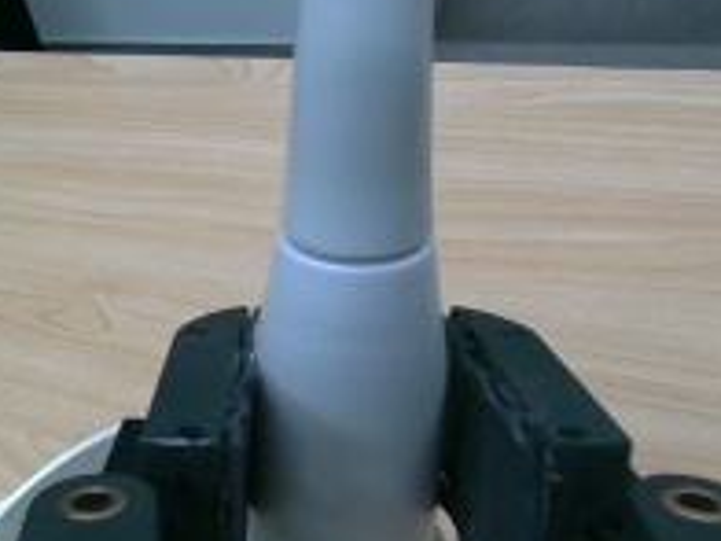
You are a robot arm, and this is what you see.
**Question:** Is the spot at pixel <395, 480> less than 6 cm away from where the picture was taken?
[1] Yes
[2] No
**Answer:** [2] No

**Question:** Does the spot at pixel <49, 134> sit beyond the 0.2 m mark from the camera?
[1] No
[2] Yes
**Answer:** [2] Yes

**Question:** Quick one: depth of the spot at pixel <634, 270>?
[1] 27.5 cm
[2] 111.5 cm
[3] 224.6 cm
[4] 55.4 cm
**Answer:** [1] 27.5 cm

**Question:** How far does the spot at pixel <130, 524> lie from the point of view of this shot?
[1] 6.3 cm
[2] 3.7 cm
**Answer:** [1] 6.3 cm

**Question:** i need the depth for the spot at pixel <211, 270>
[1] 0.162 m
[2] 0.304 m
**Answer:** [2] 0.304 m

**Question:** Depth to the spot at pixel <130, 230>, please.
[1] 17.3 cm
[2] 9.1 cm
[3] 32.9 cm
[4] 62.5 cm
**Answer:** [3] 32.9 cm

